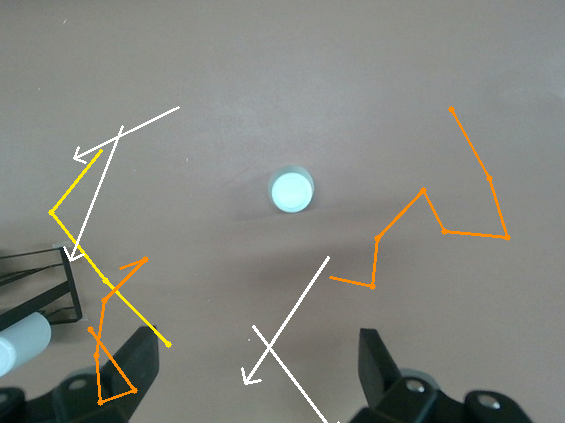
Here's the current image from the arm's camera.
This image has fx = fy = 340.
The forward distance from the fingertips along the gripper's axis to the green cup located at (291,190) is 32.0 cm.
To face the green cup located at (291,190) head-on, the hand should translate 2.4 cm right and 5.5 cm up.
